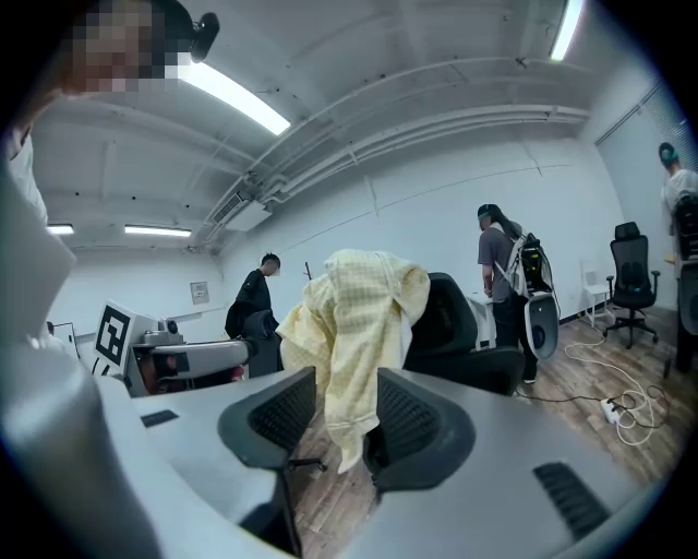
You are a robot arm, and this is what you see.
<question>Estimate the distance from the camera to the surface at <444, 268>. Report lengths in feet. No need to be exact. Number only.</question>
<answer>6</answer>
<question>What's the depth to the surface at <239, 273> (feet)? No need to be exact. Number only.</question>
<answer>11</answer>
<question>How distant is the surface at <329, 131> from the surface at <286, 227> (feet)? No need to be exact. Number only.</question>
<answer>6</answer>
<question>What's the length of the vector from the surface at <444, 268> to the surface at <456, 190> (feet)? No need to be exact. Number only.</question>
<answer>3</answer>
